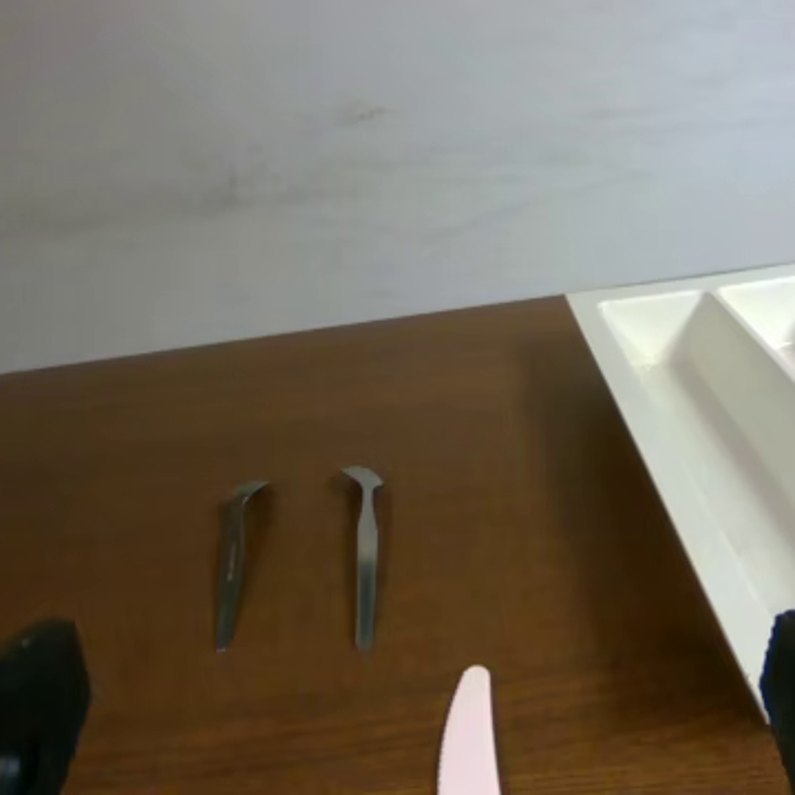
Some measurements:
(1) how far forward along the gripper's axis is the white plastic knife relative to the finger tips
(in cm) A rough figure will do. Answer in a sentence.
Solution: The white plastic knife is 11 cm ahead.
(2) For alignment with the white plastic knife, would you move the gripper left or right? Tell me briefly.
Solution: My answer: right.
